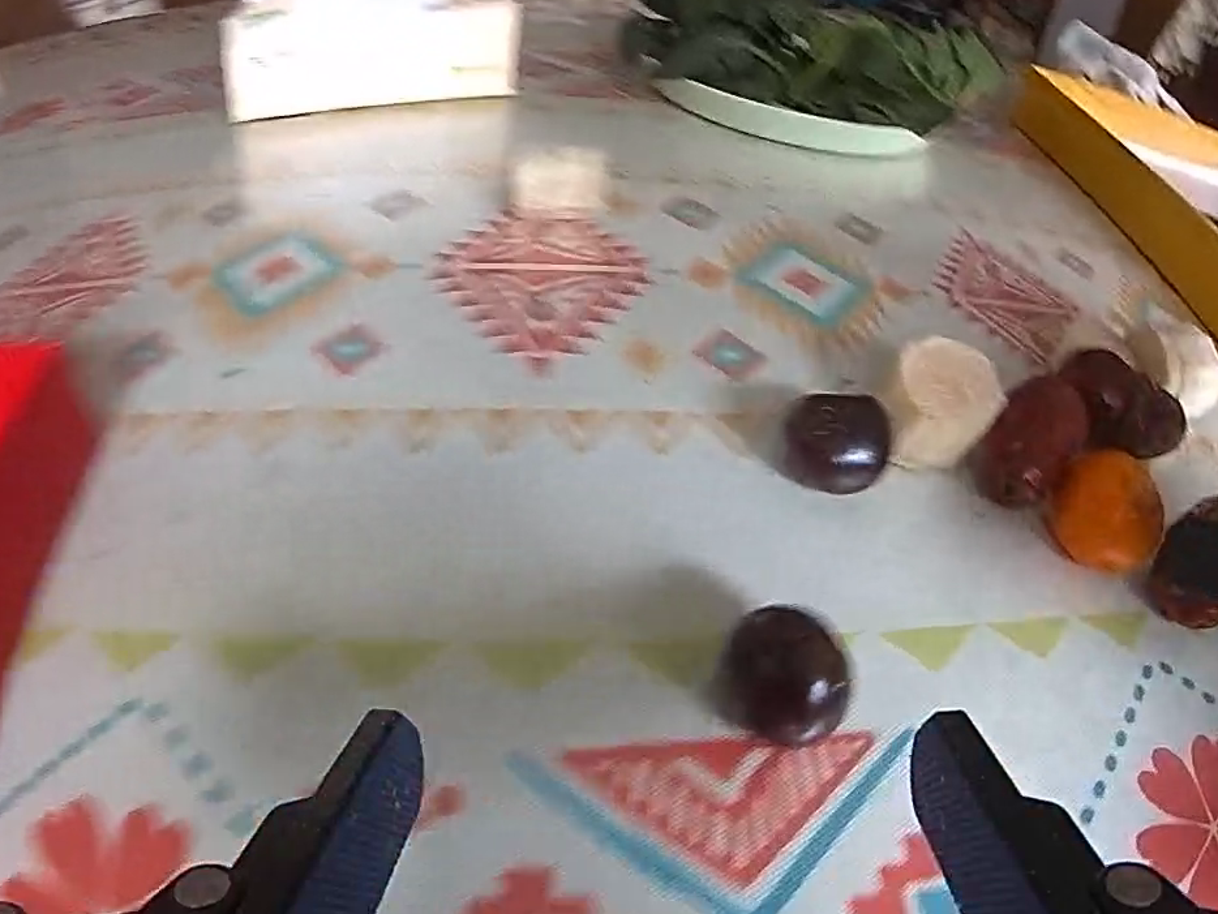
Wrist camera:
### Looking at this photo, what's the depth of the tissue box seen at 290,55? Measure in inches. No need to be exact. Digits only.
12

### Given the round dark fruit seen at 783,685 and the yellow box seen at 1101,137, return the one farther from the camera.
yellow box

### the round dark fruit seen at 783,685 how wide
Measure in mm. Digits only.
25

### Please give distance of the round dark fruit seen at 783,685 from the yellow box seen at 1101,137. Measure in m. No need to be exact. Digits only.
0.40

